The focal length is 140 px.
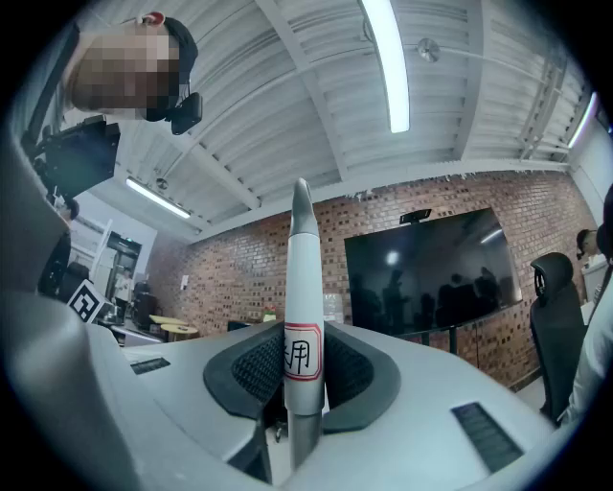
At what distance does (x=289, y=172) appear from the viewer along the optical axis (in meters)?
2.163

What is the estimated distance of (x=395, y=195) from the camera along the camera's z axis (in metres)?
1.564

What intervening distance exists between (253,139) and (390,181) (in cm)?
191.8

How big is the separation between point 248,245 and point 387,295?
82.40 inches

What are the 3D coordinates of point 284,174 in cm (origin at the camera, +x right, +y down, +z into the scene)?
(-29.0, -108.3, 219.1)

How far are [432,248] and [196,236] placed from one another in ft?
15.286

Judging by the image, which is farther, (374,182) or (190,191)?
(190,191)

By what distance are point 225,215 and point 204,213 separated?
0.603 meters

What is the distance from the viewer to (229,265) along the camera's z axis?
233.0 cm

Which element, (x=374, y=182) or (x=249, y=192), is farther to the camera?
(x=249, y=192)

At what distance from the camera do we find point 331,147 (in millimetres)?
1557

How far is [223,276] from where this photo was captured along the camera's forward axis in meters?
2.283

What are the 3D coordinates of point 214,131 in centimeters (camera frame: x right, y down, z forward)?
(-118.4, -145.4, 145.6)

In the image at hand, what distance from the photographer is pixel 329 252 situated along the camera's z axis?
1.649 meters

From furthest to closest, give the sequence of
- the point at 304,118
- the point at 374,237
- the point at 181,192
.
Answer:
the point at 181,192, the point at 304,118, the point at 374,237

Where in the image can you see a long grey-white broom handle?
[302, 269]

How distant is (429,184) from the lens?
1401 mm

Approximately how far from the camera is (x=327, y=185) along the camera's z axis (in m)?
2.108
